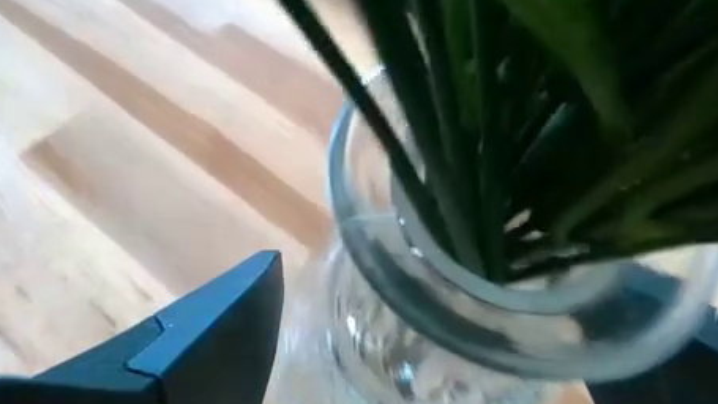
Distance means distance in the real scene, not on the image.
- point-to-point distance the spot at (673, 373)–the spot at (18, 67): 28.0 centimeters
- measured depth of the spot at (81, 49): 25.1 centimeters
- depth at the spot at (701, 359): 6.4 centimeters
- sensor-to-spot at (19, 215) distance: 20.2 centimeters
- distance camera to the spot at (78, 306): 18.5 centimeters
